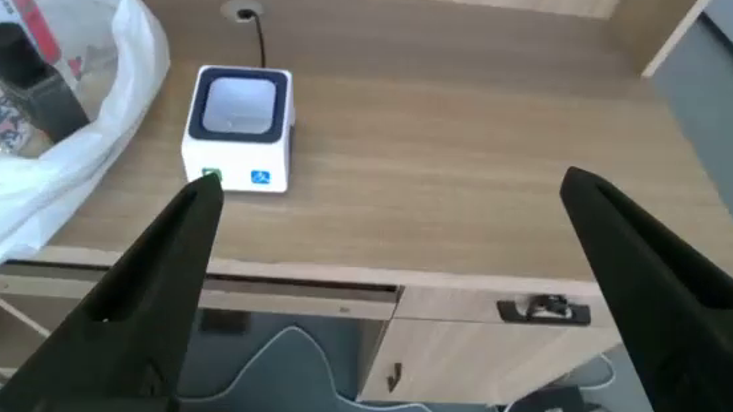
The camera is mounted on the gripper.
Please report the distance between the lens and the point at column 361, row 249. (Unit: millimetres) Answer in JSON.
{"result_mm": 421}
how far away is the point at column 562, row 160 from the camera in this shot
(Unit: millimetres) Answer in JSON.
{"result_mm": 523}
Which of the scanner at column 241, row 128 and the point at column 498, row 164 is at the greater distance from the camera? Answer in JSON.
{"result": "point at column 498, row 164"}
what depth is the point at column 153, row 100 at
(Unit: millimetres) Answer in JSON.
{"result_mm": 494}
Depth reading at the point at column 507, row 410, in millimetres? Answer in JSON.
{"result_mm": 1044}
Is the point at column 490, row 105 farther from the camera than the point at column 395, row 384, or is it the other way around? Answer in JSON.
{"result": "point at column 395, row 384"}
How much distance lies between the scanner at column 241, row 128 and the point at column 395, row 384, point to point, in millimetres? Answer in JSON.
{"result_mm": 653}
